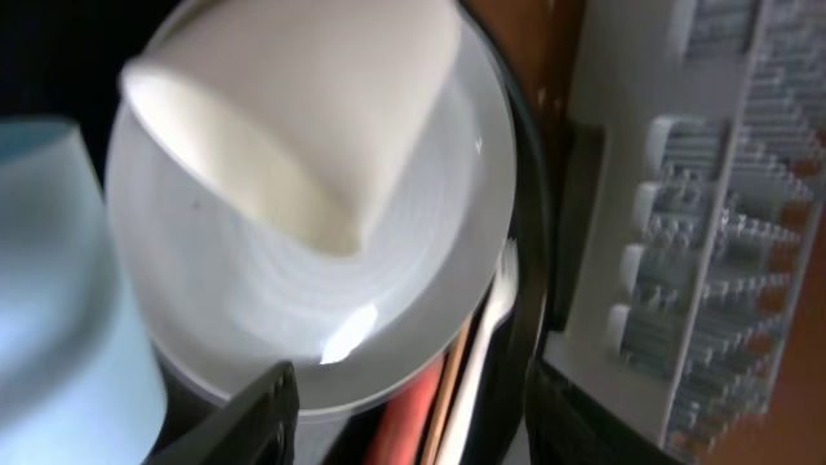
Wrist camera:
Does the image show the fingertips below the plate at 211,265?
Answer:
Yes.
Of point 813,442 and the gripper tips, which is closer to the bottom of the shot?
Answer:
Point 813,442 is closer to the bottom edge than the gripper tips.
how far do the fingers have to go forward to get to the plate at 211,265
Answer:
Estimated 0.064m.
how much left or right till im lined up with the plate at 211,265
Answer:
Looks like 0.075m left.
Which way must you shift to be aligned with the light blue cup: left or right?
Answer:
It's left for the light blue cup.
